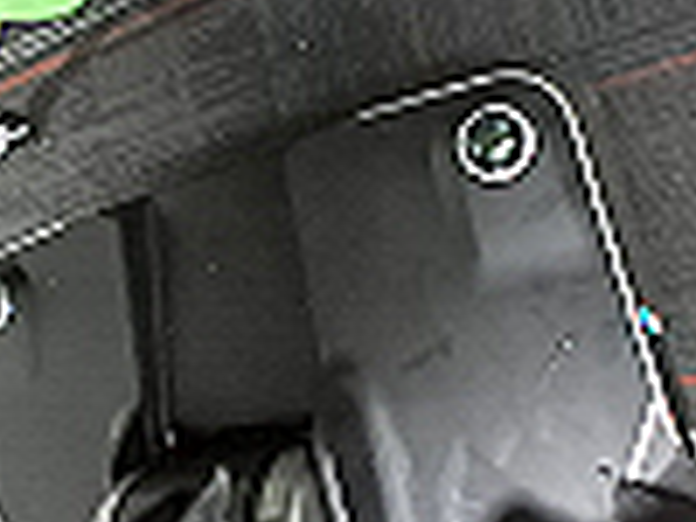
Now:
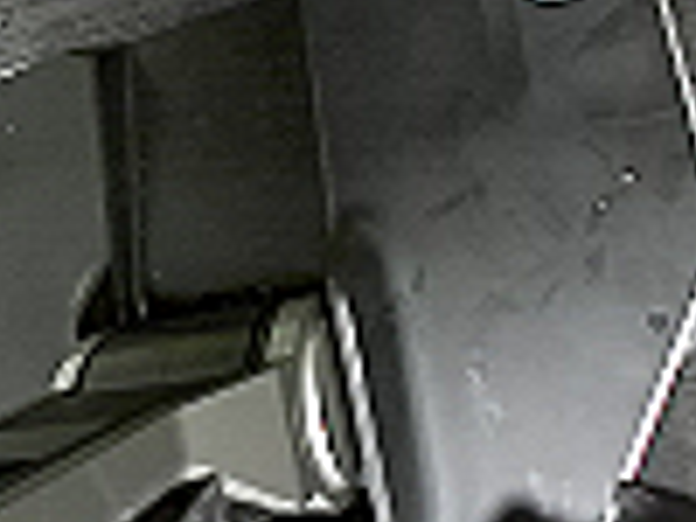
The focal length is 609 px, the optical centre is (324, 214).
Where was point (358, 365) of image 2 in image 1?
[344, 518]
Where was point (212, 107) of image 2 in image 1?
[220, 257]
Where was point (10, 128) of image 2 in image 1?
[52, 281]
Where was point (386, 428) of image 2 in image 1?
out of view
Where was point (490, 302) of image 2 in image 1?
[458, 450]
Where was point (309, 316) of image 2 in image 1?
[297, 473]
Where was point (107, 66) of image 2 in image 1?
[131, 221]
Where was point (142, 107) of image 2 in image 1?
[163, 255]
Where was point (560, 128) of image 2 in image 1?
[509, 295]
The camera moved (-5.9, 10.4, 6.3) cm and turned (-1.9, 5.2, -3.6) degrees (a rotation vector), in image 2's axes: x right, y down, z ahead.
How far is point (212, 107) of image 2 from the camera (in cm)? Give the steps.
Same point in image 1: (220, 257)
Lens distortion: small
Without the rotation = (220, 257) rotated by (1.9, -5.2, 3.6) degrees = (160, 229)
Disparity in y = 229 - 107 = 122 px
Pixels from centre = 229 - 214 = 15 px
Depth = (focal length * move down - pixels from centre * move ahead) / disparity = (609 * 10.4 - 15 * 6.3) / 122 = (6333.6 - 94.5) / 122 = 6239.1 / 122 = 51.1 cm
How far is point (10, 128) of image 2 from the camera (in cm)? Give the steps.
Same point in image 1: (52, 281)
Lens distortion: small
Without the rotation = (52, 281) rotated by (1.9, -5.2, 3.6) degrees = (-20, 244)
Disparity in y = 244 - 128 = 116 px
Pixels from centre = 244 - 214 = 30 px
Depth = (focal length * move down - pixels from centre * move ahead) / disparity = (609 * 10.4 - 30 * 6.3) / 116 = (6333.6 - 189) / 116 = 6144.6 / 116 = 53.0 cm
